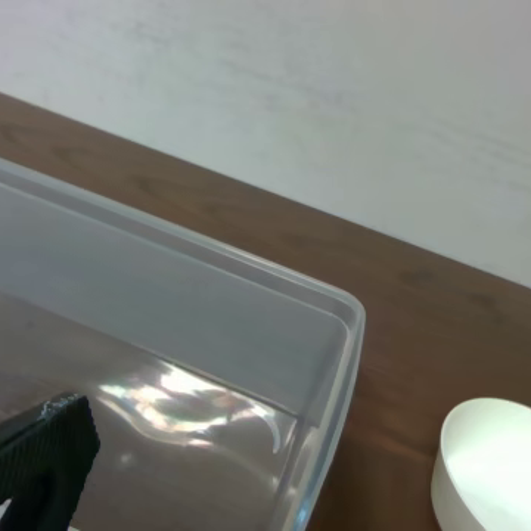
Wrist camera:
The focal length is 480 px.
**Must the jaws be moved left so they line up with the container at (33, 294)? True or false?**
true

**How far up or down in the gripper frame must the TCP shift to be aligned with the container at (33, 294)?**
down 94mm

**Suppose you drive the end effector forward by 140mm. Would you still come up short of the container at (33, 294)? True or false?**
true

